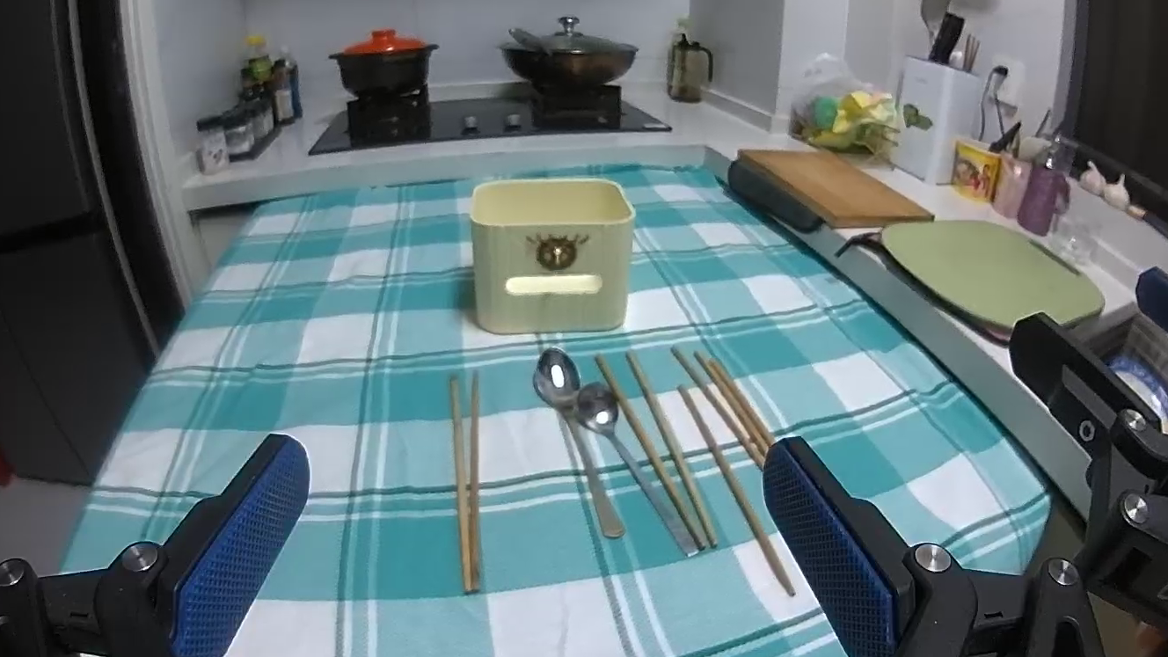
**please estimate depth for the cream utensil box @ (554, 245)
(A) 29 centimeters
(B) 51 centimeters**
B

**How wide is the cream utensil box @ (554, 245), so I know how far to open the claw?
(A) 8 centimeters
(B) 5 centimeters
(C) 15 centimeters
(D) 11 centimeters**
C

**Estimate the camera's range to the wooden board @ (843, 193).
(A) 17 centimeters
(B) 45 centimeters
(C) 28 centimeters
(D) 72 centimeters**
D

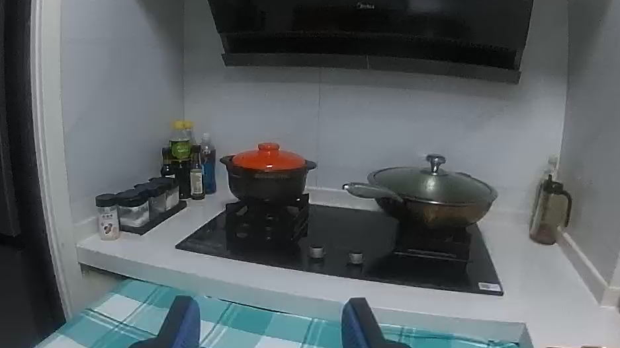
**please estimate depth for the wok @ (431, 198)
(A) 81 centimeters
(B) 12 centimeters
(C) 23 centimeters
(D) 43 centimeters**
A

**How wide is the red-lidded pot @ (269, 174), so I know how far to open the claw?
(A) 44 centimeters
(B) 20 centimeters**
B

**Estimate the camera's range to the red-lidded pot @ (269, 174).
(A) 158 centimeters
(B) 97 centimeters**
B

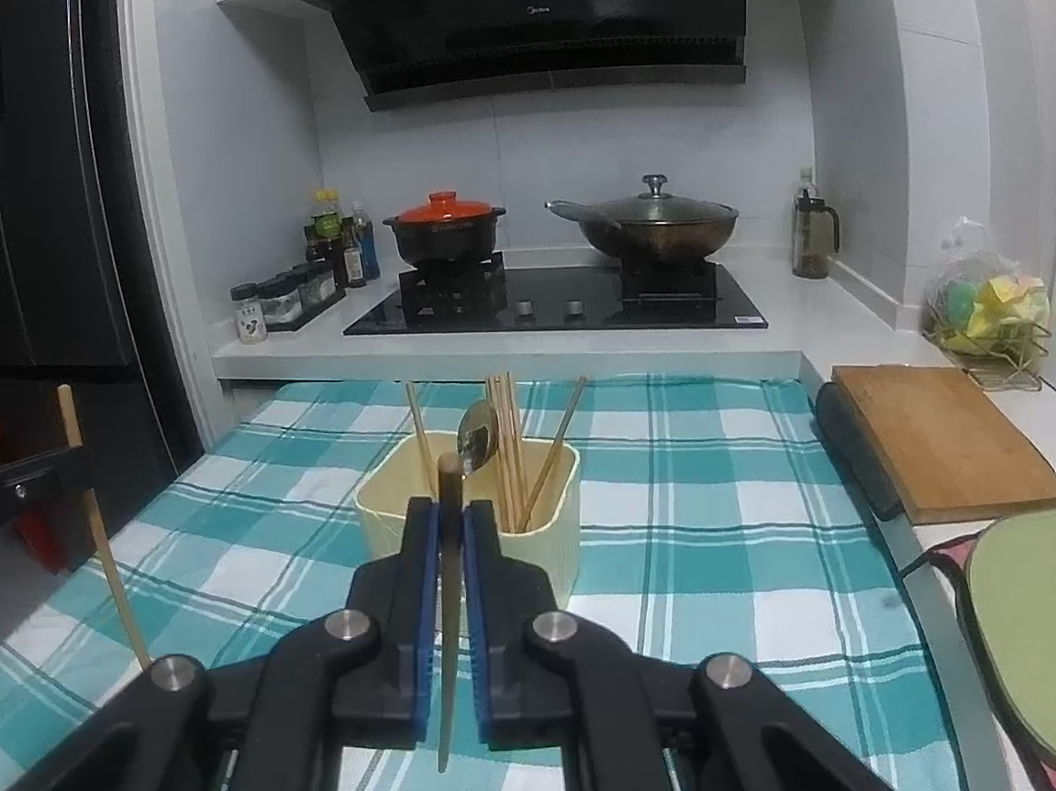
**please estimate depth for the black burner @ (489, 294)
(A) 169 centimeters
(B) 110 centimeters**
B

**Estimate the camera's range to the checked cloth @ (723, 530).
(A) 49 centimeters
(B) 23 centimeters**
A

